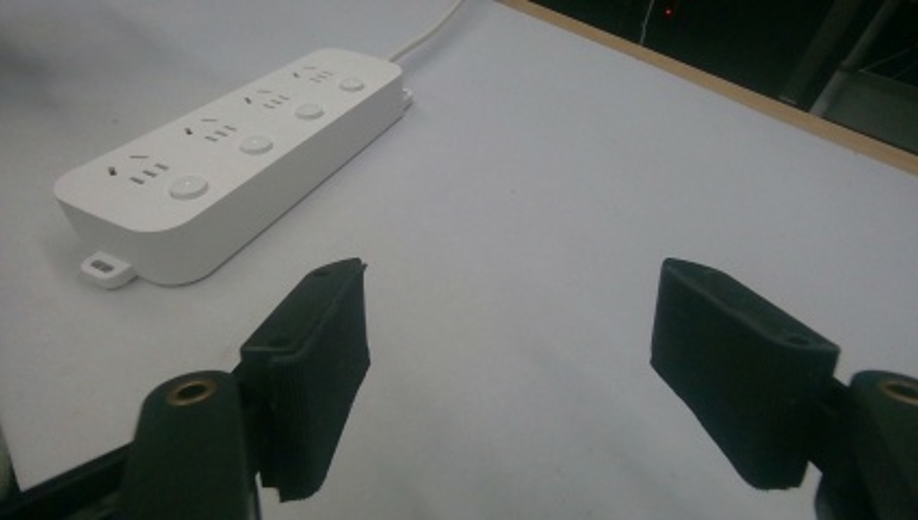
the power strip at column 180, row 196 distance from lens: 0.199 m.
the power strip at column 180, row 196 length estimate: 0.206 m.
